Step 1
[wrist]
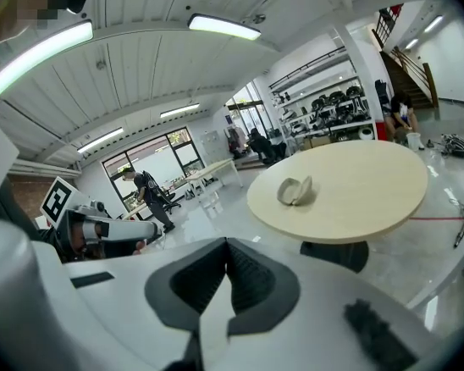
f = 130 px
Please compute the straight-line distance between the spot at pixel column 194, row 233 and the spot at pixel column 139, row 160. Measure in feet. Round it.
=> It comes to 12 feet.
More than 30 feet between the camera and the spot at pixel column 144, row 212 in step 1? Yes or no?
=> no
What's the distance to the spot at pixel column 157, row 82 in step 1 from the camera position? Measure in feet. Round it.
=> The spot at pixel column 157, row 82 in step 1 sits about 6 feet away.
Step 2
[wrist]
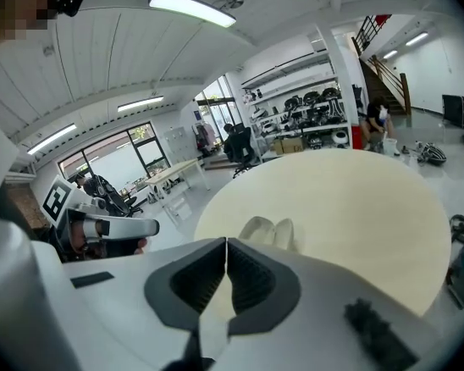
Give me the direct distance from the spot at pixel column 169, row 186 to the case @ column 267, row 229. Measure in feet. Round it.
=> My estimate is 15 feet.
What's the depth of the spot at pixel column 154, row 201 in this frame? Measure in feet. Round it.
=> Close to 11 feet.
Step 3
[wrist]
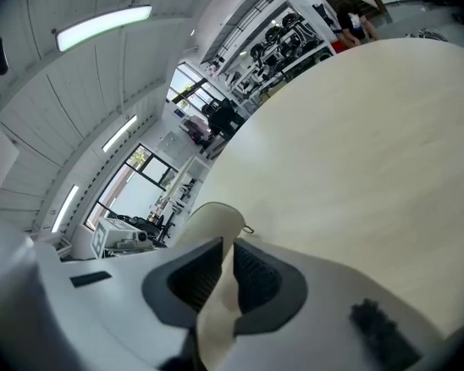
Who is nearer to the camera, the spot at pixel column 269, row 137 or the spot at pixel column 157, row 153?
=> The spot at pixel column 269, row 137.
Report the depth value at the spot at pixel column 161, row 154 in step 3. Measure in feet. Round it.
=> Approximately 14 feet.
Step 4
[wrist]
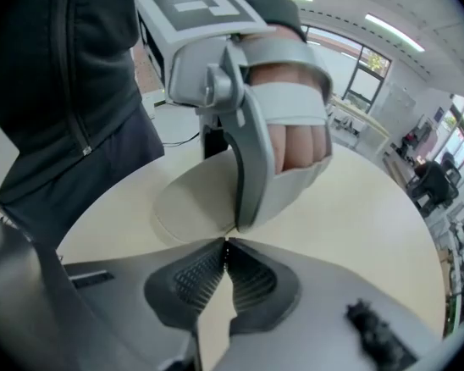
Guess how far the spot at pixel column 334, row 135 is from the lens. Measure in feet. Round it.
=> It's roughly 8 feet from the lens.
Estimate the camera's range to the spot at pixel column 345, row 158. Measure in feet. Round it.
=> Roughly 1 foot.
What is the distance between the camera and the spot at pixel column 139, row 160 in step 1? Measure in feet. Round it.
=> Estimated at 13 feet.
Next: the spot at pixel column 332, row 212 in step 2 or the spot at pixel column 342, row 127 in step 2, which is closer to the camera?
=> The spot at pixel column 332, row 212 in step 2 is closer.
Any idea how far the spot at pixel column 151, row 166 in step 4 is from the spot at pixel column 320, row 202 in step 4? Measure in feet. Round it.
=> I get 1 foot.
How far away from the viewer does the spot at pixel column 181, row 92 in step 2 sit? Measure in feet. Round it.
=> The spot at pixel column 181, row 92 in step 2 sits about 11 feet away.
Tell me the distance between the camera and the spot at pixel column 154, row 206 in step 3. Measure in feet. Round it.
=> I'd estimate 14 feet.
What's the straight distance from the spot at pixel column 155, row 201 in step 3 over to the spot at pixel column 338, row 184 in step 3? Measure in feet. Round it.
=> Roughly 17 feet.
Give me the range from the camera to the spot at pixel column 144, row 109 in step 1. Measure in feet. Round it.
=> I'd estimate 8 feet.
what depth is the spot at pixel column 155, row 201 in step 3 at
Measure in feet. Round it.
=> Around 14 feet.
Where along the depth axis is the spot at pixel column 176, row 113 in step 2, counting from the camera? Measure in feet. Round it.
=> About 15 feet.
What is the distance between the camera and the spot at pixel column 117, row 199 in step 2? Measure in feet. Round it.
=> I'd estimate 6 feet.
